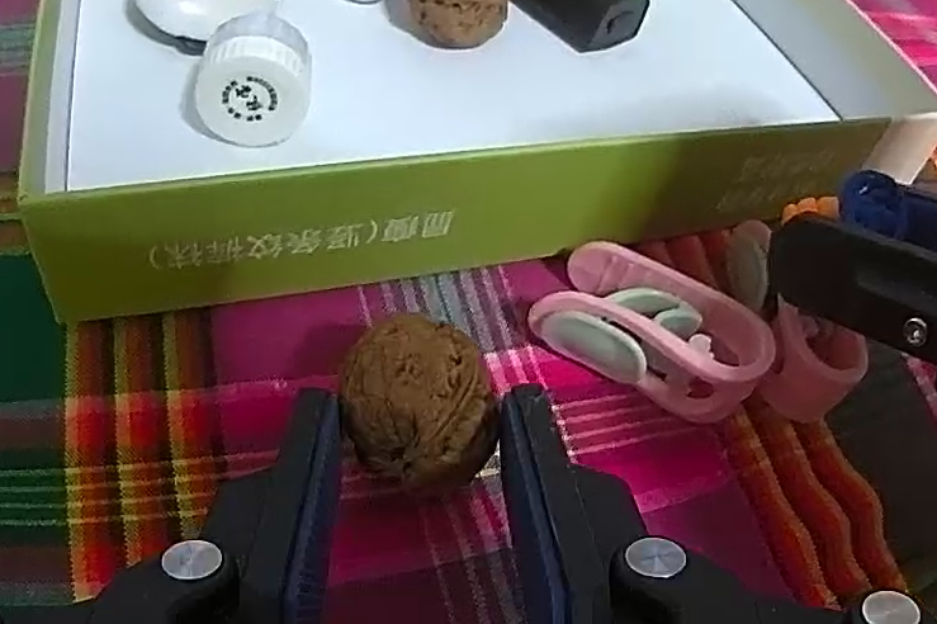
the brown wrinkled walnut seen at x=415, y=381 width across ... 0.9 inches
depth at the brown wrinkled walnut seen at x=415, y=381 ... 4.5 inches
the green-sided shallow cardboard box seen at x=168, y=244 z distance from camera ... 5.4 inches
